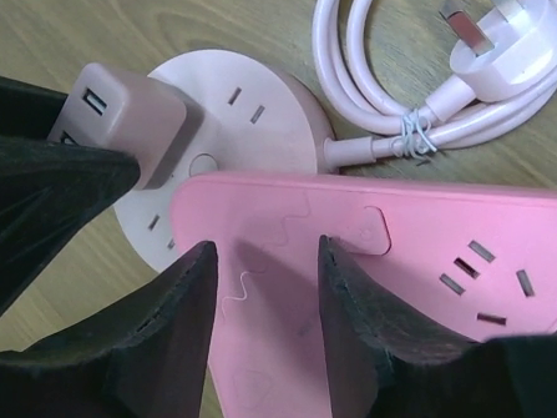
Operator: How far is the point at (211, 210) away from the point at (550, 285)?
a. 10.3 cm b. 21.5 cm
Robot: a
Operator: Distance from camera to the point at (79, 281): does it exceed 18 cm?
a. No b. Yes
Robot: b
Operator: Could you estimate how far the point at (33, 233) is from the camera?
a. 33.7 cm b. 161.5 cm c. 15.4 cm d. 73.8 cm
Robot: c
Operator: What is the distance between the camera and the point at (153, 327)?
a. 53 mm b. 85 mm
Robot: b
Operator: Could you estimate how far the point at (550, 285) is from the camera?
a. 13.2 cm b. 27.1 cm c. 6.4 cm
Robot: a
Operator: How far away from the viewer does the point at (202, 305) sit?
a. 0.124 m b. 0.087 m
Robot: a
